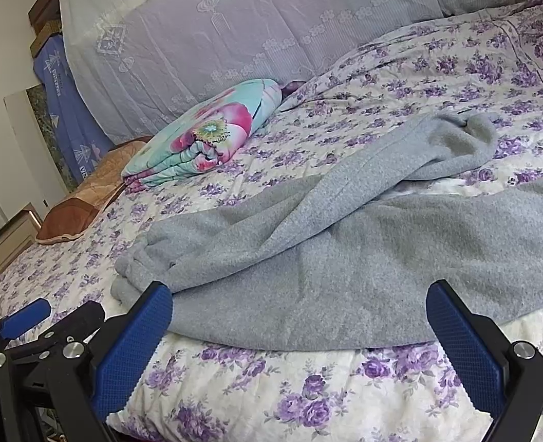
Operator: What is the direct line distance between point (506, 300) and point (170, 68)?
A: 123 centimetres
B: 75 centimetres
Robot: A
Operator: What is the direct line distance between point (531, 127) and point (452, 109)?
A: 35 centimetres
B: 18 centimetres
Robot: B
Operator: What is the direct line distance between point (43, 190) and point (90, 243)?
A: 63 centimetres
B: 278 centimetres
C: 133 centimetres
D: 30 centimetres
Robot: C
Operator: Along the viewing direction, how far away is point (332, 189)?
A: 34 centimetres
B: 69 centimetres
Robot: A
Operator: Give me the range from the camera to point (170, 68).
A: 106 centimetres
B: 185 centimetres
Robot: A
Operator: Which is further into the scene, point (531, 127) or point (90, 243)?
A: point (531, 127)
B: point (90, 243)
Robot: B
